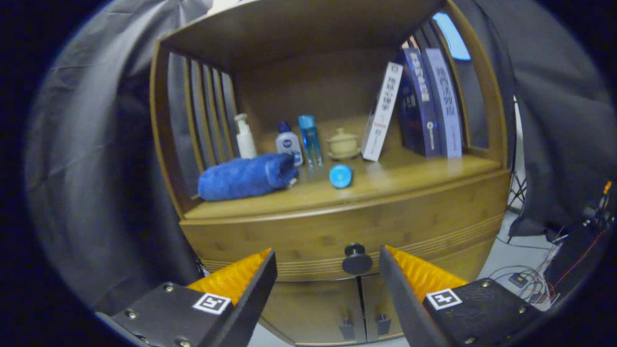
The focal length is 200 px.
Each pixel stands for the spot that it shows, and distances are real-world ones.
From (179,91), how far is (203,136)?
0.434m

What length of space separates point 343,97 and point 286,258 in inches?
19.78

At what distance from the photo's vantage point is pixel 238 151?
0.530 m

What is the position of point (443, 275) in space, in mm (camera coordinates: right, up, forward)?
(77, -70, 86)

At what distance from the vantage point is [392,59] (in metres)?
0.503

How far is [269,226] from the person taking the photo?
0.259 metres

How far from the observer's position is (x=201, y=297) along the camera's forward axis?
0.226 feet

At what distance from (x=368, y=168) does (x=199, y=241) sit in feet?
1.120

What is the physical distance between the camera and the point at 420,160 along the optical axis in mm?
367

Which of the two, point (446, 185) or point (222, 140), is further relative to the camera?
point (222, 140)

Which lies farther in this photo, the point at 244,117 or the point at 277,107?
the point at 277,107

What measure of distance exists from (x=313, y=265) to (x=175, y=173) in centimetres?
27.5

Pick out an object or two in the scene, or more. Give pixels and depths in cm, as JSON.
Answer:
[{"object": "countertop", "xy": [398, 176], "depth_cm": 30.3}]

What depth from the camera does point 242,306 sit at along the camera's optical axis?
7.5 cm

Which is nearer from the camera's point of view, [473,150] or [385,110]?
[473,150]

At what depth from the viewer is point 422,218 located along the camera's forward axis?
0.784 ft

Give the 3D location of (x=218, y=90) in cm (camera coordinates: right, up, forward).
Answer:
(-24.5, 24.9, 46.4)

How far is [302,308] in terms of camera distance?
0.304 metres
